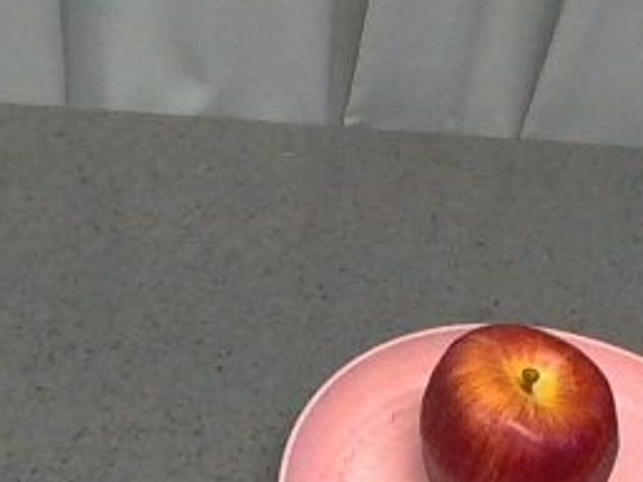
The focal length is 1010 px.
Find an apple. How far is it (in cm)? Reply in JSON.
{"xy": [521, 417], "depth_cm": 38.3}
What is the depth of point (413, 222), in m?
0.624
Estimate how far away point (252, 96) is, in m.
0.707
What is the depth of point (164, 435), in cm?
46.1
